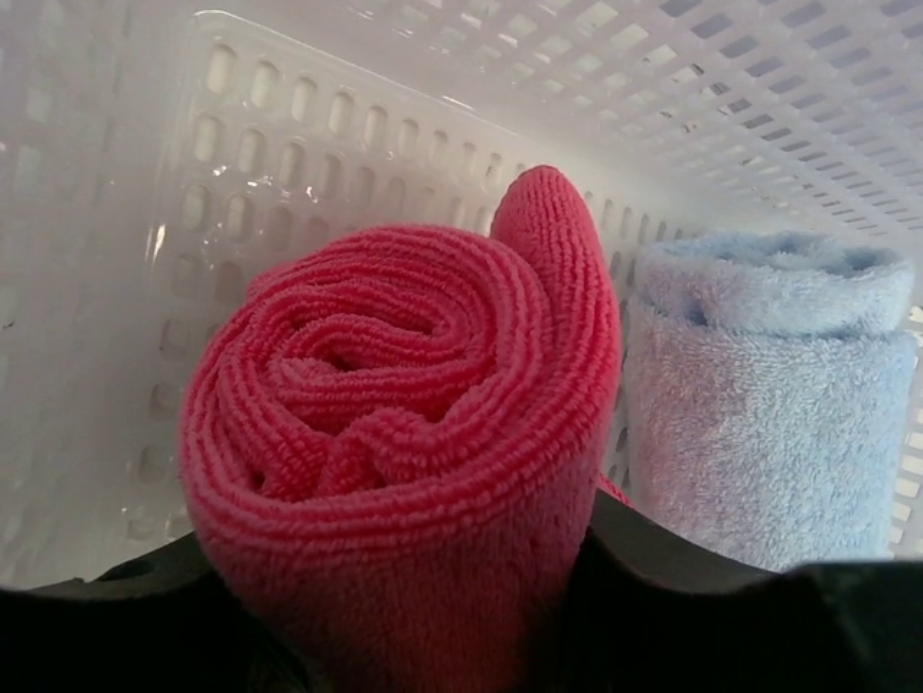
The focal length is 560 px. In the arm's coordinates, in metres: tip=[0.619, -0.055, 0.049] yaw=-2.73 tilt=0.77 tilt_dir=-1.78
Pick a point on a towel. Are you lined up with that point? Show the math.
Towel: at (395, 415)
Going straight down, the gripper lands at: (405, 417)
Gap right in the image ~ -0.037 m
Gap up in the image ~ 0.033 m
Image right, in the arm's axes = (cos(yaw), sin(yaw)) = (cos(-2.73), sin(-2.73)) = (-0.916, -0.400)
Image up, in the arm's axes = (-sin(yaw), cos(yaw)) = (0.400, -0.916)
Move = gap right * image right + gap up * image up = -0.037 * (-0.916, -0.400) + 0.033 * (0.400, -0.916) = (0.047, -0.015) m
Goal = tip + move = (0.619, -0.055) + (0.047, -0.015) = (0.666, -0.070) m
Distance to move = sqrt(0.047**2 + (-0.015)**2) = 0.049 m
Lined up (within 0.02 m)? 0.049 >= 0.02, so no
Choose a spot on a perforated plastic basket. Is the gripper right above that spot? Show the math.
Perforated plastic basket: at (191, 143)
Going straight down, the gripper lands at: (405, 417)
Gap right in the image ~ -0.051 m
Gap up in the image ~ 0.073 m
Image right, in the arm's axes = (cos(yaw), sin(yaw)) = (cos(-2.73), sin(-2.73)) = (-0.916, -0.400)
Image up, in the arm's axes = (-sin(yaw), cos(yaw)) = (0.400, -0.916)
Move = gap right * image right + gap up * image up = -0.051 * (-0.916, -0.400) + 0.073 * (0.400, -0.916) = (0.076, -0.046) m
Goal = tip + move = (0.619, -0.055) + (0.076, -0.046) = (0.695, -0.101) m
Distance to move = sqrt(0.076**2 + (-0.046)**2) = 0.089 m
Lined up (within 0.02 m)? 0.089 >= 0.02, so no
